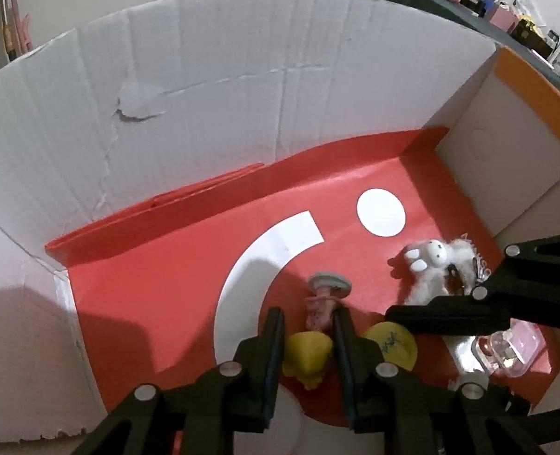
Which is closer to the camera if you compare pixel (305,319) and the cardboard box at (224,89)? Answer: cardboard box at (224,89)
How much distance lies between the cardboard box at (224,89) and the small yellow toy at (308,352), point to point in m? A rough figure will do. Digits only. Answer: 0.10
Work out how far the red floor at (159,275) is from the camera's viewpoint. Give it in m. A rough figure will do. Digits only. Answer: 0.13
What's the depth to the small yellow toy at (308,352) in m? A rough figure will do. Digits only. Answer: 0.10
